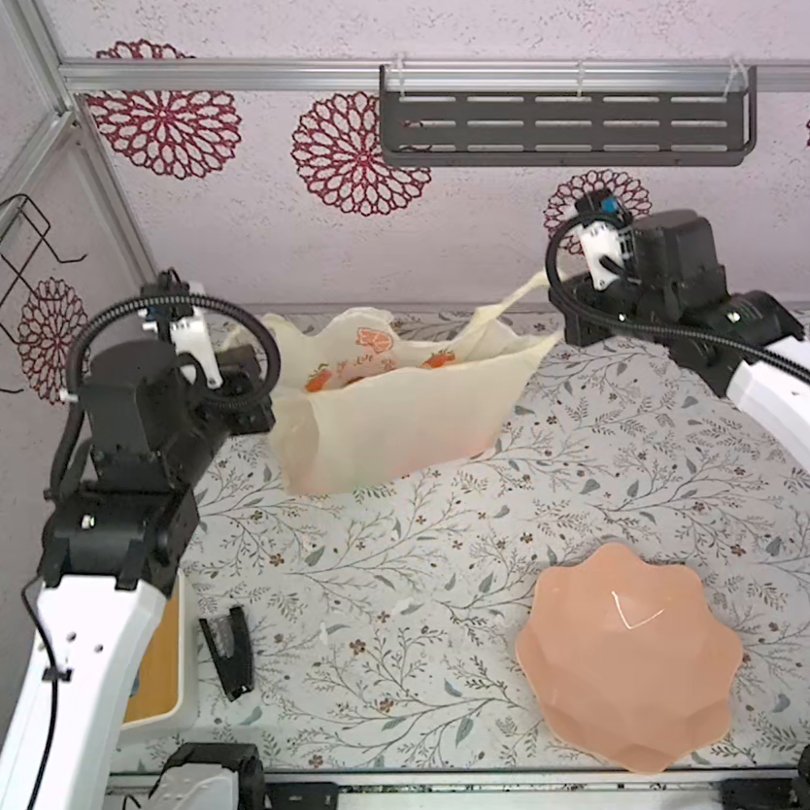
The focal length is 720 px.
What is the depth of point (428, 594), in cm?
92.2
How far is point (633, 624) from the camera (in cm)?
88.6
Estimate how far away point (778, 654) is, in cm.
87.5
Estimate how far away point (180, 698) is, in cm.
78.3
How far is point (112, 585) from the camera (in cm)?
45.2
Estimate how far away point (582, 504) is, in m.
1.003
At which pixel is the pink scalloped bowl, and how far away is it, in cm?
(612, 631), 89.1 cm
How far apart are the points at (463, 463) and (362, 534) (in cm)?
17.6
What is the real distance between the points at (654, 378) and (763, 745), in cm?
53.5
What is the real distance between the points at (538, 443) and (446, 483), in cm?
15.1
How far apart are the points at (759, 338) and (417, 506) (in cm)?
57.0
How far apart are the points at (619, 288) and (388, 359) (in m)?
0.372
